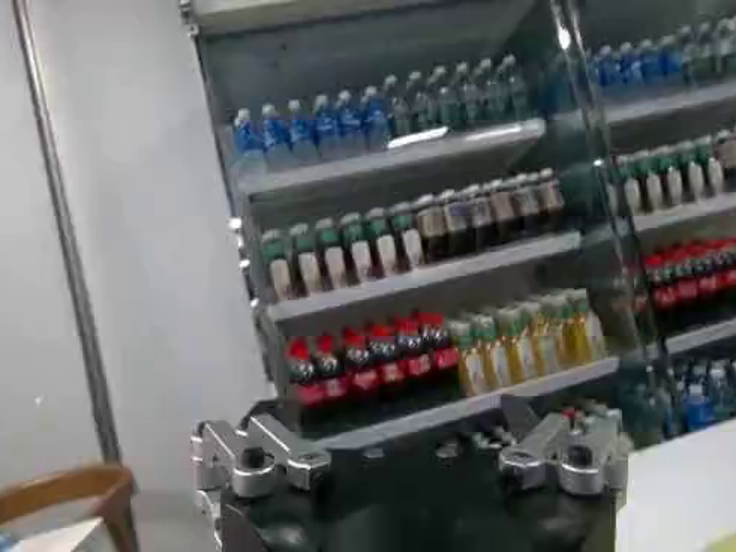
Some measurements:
The surface at x=594, y=230 appears at a camera distance of 133 centimetres.
The surface at x=117, y=369 appears at a camera distance of 171 centimetres.
The surface at x=574, y=312 appears at a camera distance of 137 centimetres.
The surface at x=260, y=203 appears at a camera distance of 145 centimetres.
The surface at x=724, y=369 appears at a camera distance of 142 centimetres.
The surface at x=366, y=96 appears at a camera distance of 137 centimetres.
The depth of the surface at x=92, y=164 is 177 centimetres.
